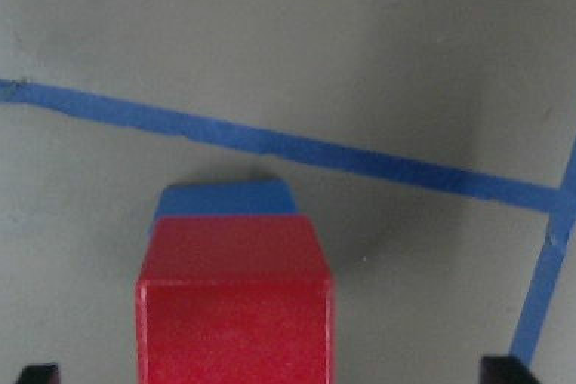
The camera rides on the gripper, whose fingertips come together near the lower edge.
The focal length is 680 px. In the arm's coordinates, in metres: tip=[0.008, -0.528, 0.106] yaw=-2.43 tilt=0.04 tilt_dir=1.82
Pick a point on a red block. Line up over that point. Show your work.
Red block: pixel (233, 289)
Going straight down, the gripper lands at: (265, 367)
Gap right in the picture ≈ -0.007 m
Gap up in the picture ≈ 0.019 m
Picture right, in the arm's axes = (cos(yaw), sin(yaw)) = (cos(-2.43), sin(-2.43)) = (-0.757, -0.653)
Picture up, in the arm's axes = (-sin(yaw), cos(yaw)) = (0.653, -0.757)
Move = gap right × picture right + gap up × picture up = -0.007 × (-0.757, -0.653) + 0.019 × (0.653, -0.757) = (0.018, -0.010) m
Target = tip + move = (0.008, -0.528) + (0.018, -0.010) = (0.026, -0.538) m
Distance to move = √(0.018² + (-0.010)²) = 0.021 m
Lined up before moving (within 0.02 m)? 0.021 ≥ 0.02, so no
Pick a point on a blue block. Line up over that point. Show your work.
Blue block: pixel (259, 196)
Going straight down, the gripper lands at: (265, 367)
Gap right in the picture ≈ 0.003 m
Gap up in the picture ≈ 0.023 m
Picture right, in the arm's axes = (cos(yaw), sin(yaw)) = (cos(-2.43), sin(-2.43)) = (-0.757, -0.653)
Picture up, in the arm's axes = (-sin(yaw), cos(yaw)) = (0.653, -0.757)
Move = gap right × picture right + gap up × picture up = 0.003 × (-0.757, -0.653) + 0.023 × (0.653, -0.757) = (0.013, -0.019) m
Target = tip + move = (0.008, -0.528) + (0.013, -0.019) = (0.021, -0.547) m
Distance to move = √(0.013² + (-0.019)²) = 0.023 m
Lined up before moving (within 0.02 m)? 0.023 ≥ 0.02, so no
